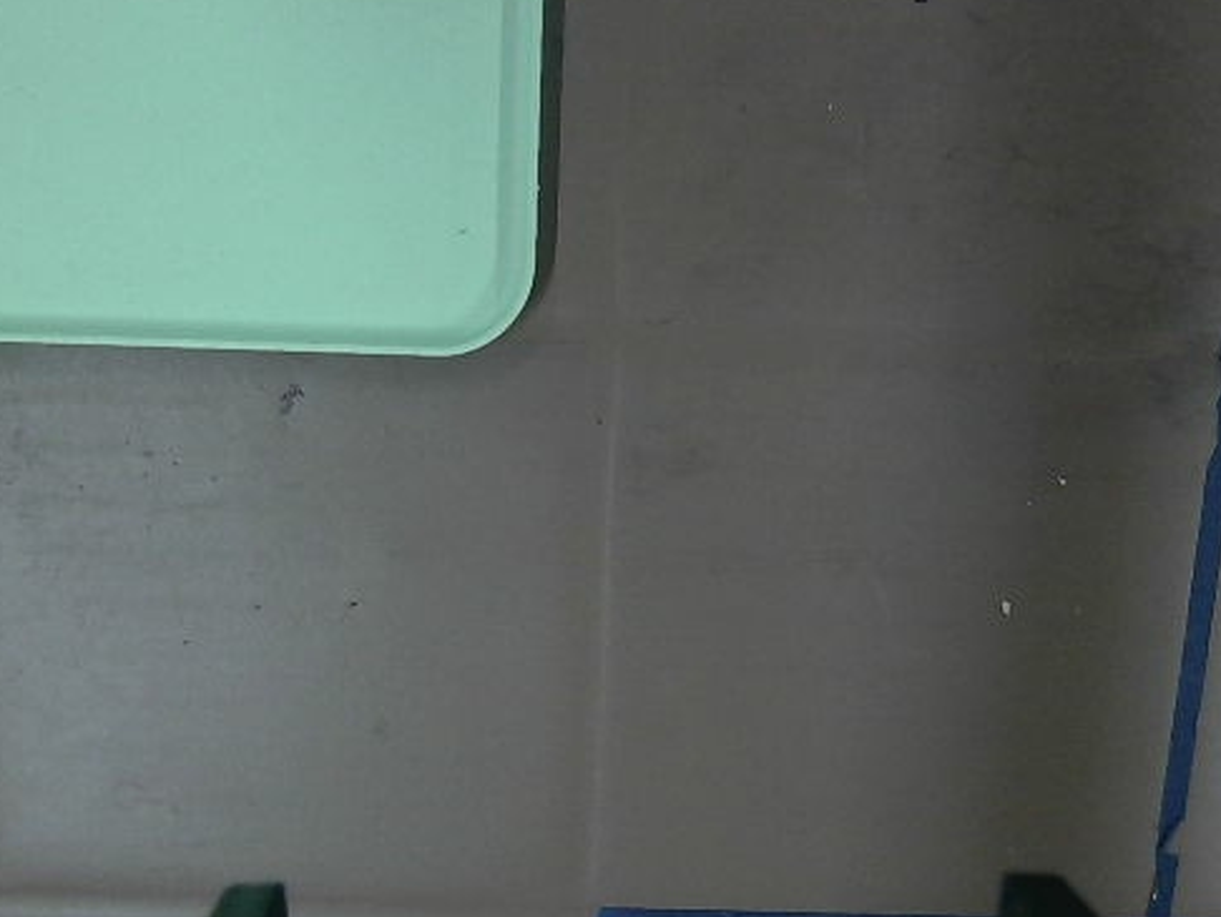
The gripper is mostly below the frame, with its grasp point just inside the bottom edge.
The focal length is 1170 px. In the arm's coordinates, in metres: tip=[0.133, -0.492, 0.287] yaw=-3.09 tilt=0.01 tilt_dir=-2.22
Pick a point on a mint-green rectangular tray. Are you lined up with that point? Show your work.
Mint-green rectangular tray: pixel (157, 114)
Going straight down, the gripper lands at: (581, 555)
Offset right in the picture ≈ -0.149 m
Offset up in the picture ≈ 0.165 m
Picture right, in the arm's axes = (cos(yaw), sin(yaw)) = (cos(-3.09), sin(-3.09)) = (-0.999, -0.052)
Picture up, in the arm's axes = (-sin(yaw), cos(yaw)) = (0.052, -0.999)
Move = offset right * picture right + offset up * picture up = -0.149 * (-0.999, -0.052) + 0.165 * (0.052, -0.999) = (0.157, -0.157) m
Target = tip + move = (0.133, -0.492) + (0.157, -0.157) = (0.290, -0.649) m
Distance to move = sqrt(0.157^2 + (-0.157)^2) = 0.222 m
Lined up (within 0.02 m)? 0.222 >= 0.02, so no
